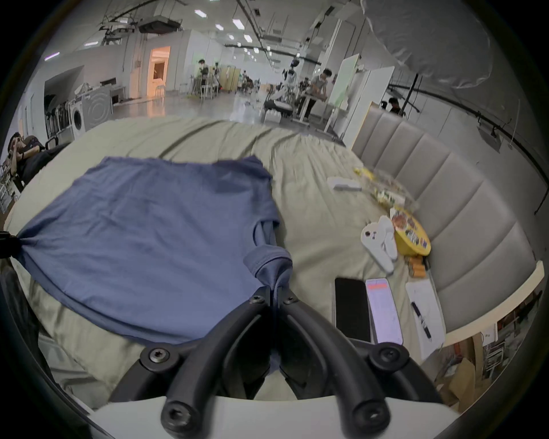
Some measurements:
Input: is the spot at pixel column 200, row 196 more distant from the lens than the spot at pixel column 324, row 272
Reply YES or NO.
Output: YES
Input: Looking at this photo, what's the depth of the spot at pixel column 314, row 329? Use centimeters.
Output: 6.1
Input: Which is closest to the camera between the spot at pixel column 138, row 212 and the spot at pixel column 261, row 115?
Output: spot at pixel column 138, row 212
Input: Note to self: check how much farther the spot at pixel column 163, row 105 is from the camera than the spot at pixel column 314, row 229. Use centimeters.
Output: 273.9
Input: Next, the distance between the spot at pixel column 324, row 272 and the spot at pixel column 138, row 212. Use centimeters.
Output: 40.1
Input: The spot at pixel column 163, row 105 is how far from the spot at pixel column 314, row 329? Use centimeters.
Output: 549.1
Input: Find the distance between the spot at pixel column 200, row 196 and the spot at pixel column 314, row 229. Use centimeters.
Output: 27.2
